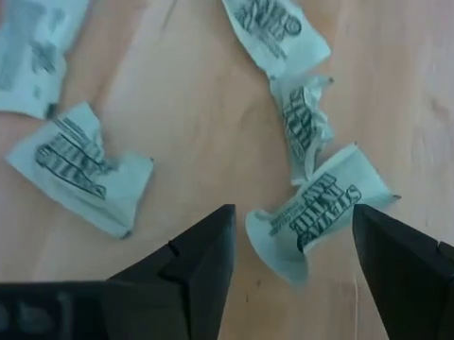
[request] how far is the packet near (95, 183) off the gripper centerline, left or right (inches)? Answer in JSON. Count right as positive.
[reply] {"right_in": -2.8}
